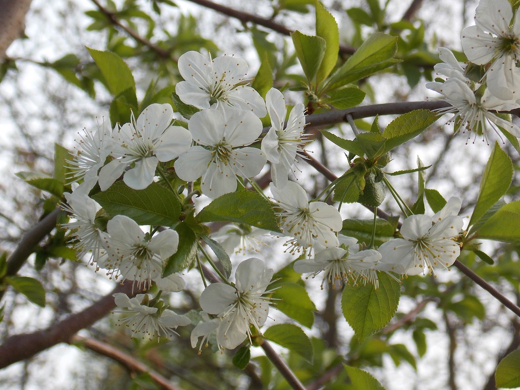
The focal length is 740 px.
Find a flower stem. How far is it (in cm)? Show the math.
Pixel: (212, 264)
Edge pixels: (197, 243), (227, 283)
Span in the image = sqrt((227 - 197)^2 + (283 - 243)^2) = 50 px
True span: about 1.6 cm
Distance = focal length * true span / span in the image = 740 * 1.6 / 50 = 23.7 cm
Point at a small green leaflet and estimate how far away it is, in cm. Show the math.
Pixel: (141, 204)
Edge pixels: (94, 196), (180, 211)
Span in the image = sqrt((180 - 94)^2 + (211 - 196)^2) = 87 px
True span: about 2.6 cm
Distance = focal length * true span / span in the image = 740 * 2.6 / 87 = 22.1 cm
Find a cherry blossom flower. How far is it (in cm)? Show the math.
Pixel: (282, 136)
Edge pixels: (281, 93), (281, 187)
Span in the image = 187 - 93 = 94 px
True span: about 3.0 cm
Distance = focal length * true span / span in the image = 740 * 3.0 / 94 = 23.6 cm
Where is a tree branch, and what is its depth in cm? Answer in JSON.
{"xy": [35, 341], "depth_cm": 36.4}
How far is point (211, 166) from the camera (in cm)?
22.6
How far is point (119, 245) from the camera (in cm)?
22.1
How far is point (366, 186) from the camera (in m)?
0.228
